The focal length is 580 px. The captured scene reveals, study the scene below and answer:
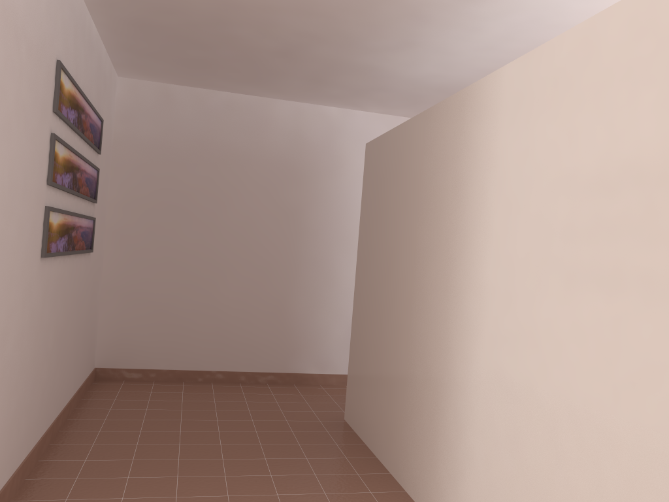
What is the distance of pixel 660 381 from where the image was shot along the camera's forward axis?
1451mm

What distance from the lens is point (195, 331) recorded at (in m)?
4.95

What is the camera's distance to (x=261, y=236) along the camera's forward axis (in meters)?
5.07

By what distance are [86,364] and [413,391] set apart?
2.64 metres

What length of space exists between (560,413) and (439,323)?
96 cm

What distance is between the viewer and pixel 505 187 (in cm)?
225

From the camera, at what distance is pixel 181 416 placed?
395 cm

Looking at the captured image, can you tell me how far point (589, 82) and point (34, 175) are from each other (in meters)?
2.25

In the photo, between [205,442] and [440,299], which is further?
[205,442]

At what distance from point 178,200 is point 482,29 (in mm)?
2832

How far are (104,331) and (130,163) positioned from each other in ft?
4.62

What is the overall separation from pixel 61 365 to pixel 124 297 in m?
1.42

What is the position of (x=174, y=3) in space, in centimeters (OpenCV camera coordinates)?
(-89, -137, 320)

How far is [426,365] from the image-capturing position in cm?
285

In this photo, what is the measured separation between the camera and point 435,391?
273 cm

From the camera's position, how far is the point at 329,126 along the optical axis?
5.20m

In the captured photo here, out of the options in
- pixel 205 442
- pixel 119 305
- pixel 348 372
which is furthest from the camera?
pixel 119 305

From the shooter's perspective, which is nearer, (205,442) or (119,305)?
(205,442)

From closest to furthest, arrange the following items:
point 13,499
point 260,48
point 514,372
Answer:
point 514,372
point 13,499
point 260,48

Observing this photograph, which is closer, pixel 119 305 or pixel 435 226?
pixel 435 226

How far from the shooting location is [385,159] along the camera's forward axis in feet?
12.3

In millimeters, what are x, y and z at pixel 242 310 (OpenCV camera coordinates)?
(-798, 514, 5036)

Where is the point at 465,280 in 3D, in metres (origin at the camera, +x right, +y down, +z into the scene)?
(0.57, 0.13, 2.52)
